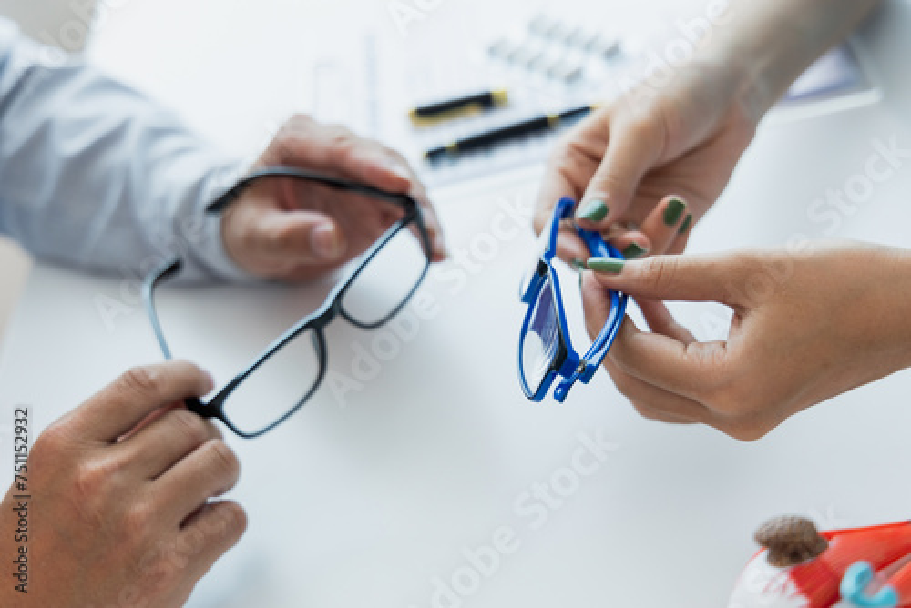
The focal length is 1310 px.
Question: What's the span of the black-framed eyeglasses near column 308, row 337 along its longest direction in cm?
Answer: 14.9 centimetres

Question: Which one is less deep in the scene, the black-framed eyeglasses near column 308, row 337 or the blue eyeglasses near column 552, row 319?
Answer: the blue eyeglasses

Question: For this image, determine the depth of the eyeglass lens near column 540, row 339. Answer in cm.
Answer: 55.1 centimetres

